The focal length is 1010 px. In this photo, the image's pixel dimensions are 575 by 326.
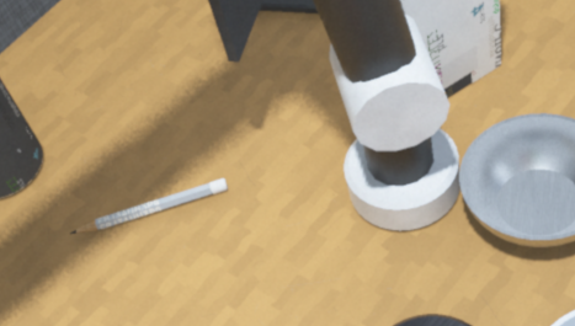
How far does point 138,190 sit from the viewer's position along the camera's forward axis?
0.825 metres

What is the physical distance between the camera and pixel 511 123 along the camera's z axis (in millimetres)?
749

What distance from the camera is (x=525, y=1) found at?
2.859 feet

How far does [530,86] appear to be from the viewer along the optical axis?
0.813 meters

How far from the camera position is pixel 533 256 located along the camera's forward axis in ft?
2.355

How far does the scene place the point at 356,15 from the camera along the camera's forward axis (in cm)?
59.7

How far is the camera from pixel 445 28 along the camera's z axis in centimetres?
76.2

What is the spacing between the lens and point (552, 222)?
2.387 feet
